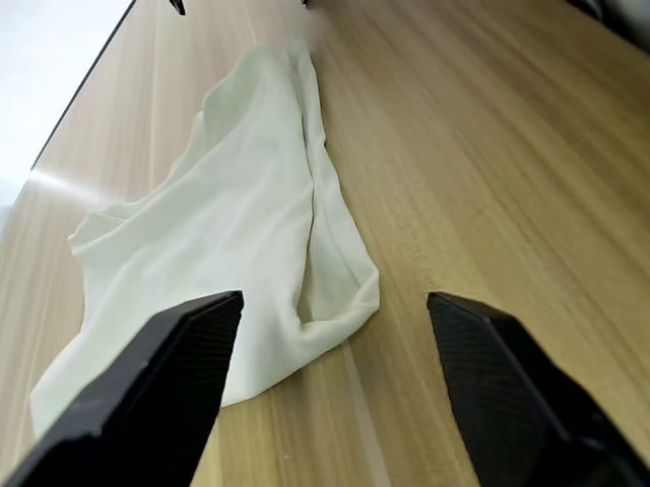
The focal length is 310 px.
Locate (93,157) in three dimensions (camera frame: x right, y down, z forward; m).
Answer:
(-0.319, -0.144, 0.416)

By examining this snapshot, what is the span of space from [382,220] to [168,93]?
1.080 ft

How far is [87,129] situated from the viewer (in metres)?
0.476

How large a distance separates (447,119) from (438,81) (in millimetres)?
26

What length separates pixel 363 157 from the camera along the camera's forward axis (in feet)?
0.540

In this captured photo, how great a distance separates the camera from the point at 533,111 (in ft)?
0.416

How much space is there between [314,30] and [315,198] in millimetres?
157

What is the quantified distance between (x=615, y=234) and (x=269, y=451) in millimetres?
158

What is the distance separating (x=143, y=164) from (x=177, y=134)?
0.051m

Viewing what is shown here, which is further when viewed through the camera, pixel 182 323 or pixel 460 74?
pixel 460 74

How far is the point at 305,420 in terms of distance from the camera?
13.3 cm

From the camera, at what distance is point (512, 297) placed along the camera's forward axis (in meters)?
0.109

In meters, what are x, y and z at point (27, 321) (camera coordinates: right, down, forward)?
(-0.351, 0.067, 0.355)

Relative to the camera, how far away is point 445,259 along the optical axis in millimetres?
125

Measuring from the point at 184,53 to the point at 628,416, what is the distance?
18.38 inches

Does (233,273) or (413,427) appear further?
(233,273)

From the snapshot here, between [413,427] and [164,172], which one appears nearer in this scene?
[413,427]

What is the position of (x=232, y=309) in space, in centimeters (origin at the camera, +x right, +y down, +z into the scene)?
(-2.9, 1.4, 9.1)

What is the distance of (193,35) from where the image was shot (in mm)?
356

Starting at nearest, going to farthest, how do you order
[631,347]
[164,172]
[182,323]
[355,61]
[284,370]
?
1. [182,323]
2. [631,347]
3. [284,370]
4. [355,61]
5. [164,172]

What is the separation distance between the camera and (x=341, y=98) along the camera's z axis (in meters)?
0.191

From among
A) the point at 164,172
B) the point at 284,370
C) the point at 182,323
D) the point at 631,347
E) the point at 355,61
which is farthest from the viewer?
the point at 164,172

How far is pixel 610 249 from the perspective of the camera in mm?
100
